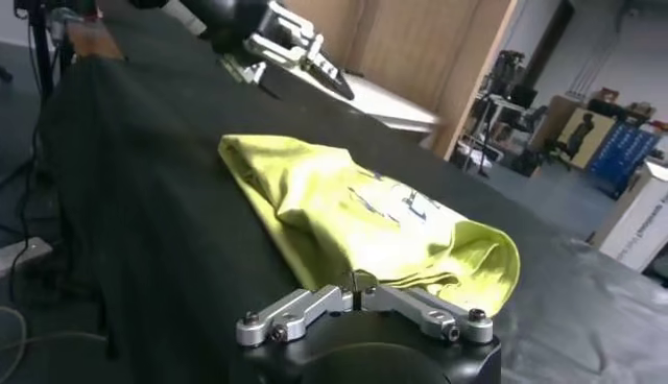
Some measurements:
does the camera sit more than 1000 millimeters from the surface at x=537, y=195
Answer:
yep
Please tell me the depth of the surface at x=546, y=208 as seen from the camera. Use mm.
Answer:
2907
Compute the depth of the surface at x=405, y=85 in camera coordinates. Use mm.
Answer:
1684
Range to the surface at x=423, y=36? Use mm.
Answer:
1604
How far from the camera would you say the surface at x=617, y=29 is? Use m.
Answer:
4.623
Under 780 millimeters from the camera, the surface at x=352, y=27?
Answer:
nope
